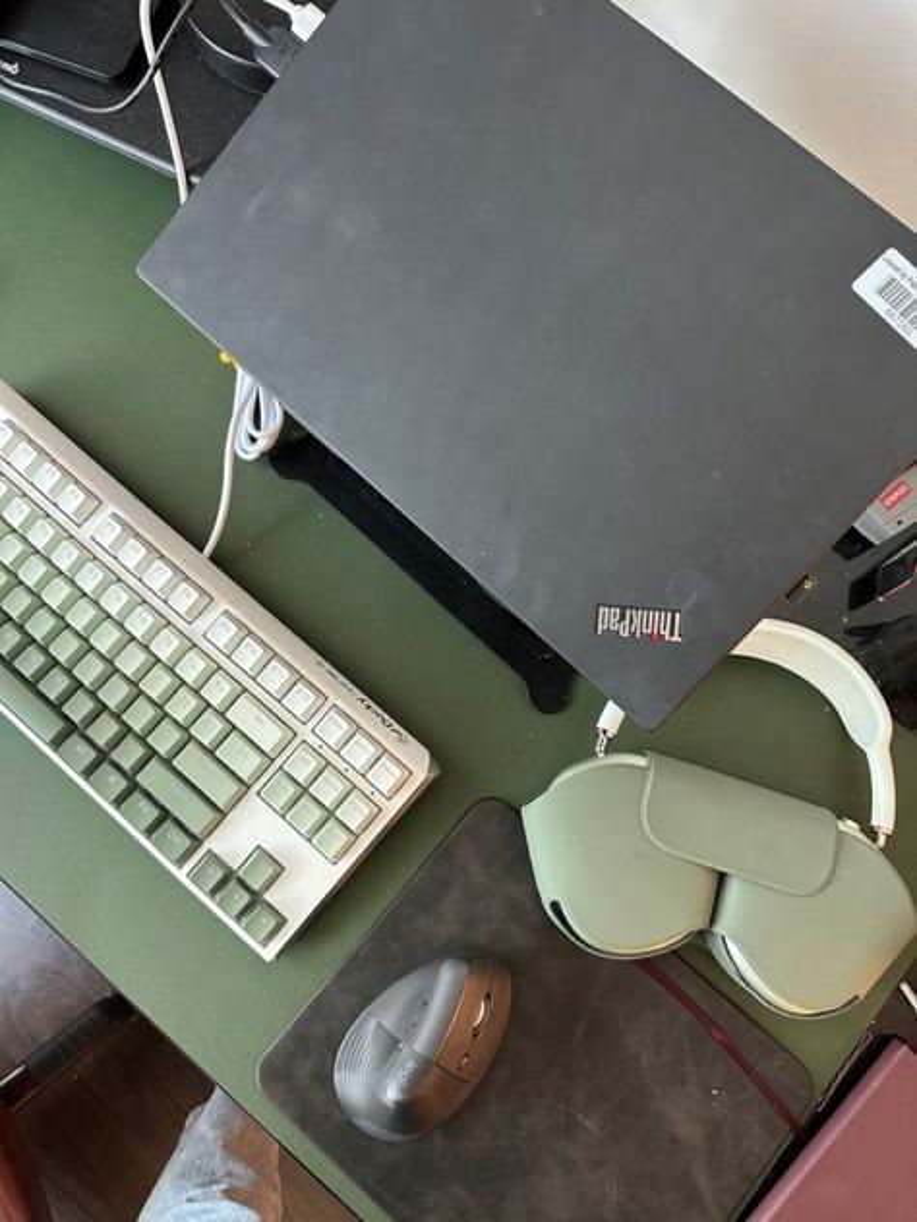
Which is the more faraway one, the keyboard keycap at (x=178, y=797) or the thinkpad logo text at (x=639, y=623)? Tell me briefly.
That's the keyboard keycap.
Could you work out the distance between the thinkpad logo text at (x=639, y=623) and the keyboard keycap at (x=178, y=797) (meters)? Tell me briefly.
Close to 0.269m.
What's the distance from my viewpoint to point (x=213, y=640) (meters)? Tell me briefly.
Maybe 0.823m.
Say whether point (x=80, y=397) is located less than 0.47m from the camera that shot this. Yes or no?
no
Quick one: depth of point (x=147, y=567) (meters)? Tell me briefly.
Somewhere near 0.831m.
